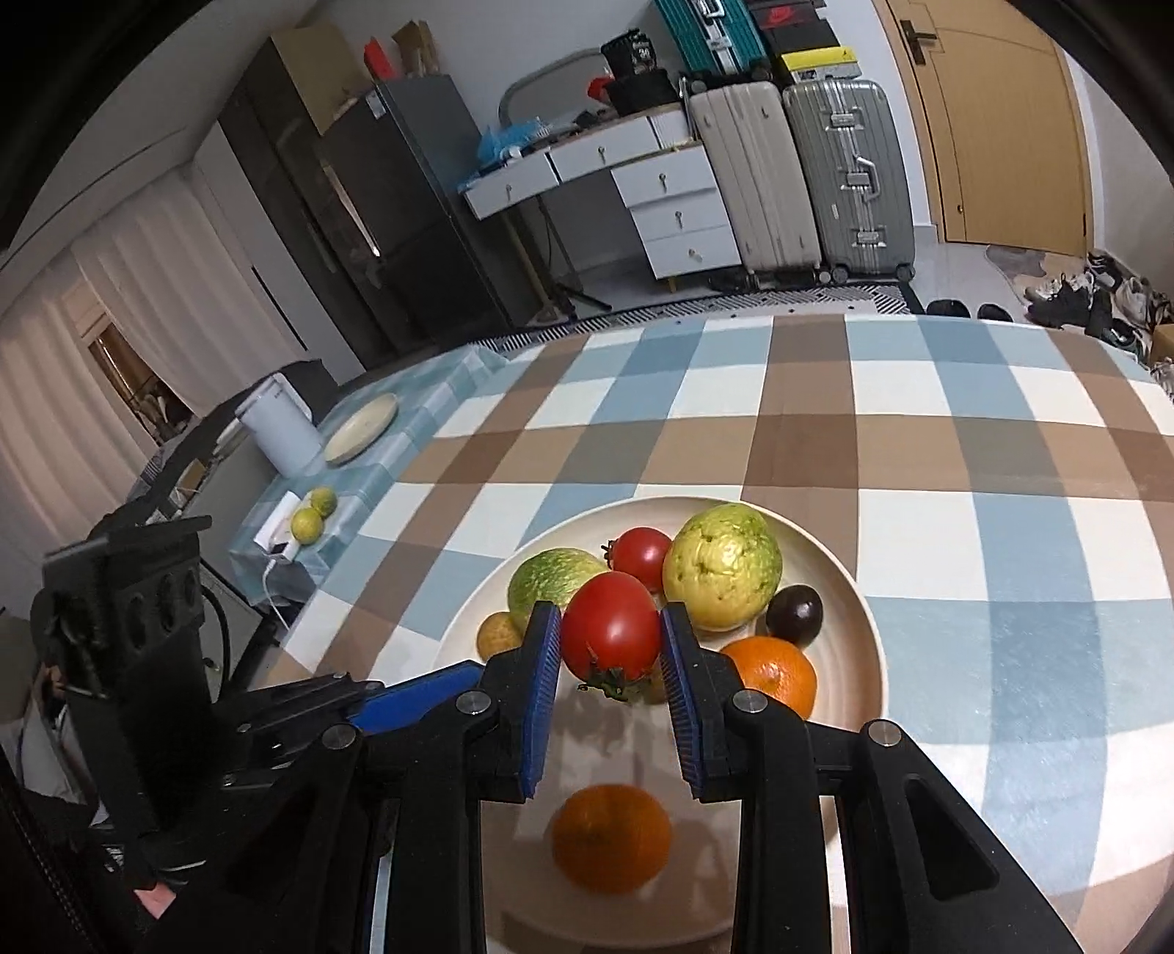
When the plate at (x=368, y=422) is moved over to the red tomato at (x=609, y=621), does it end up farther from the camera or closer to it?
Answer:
closer
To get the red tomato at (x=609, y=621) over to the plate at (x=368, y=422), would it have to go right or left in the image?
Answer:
left
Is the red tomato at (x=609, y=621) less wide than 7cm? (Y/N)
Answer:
Y
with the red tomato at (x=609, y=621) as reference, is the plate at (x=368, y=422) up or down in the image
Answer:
up
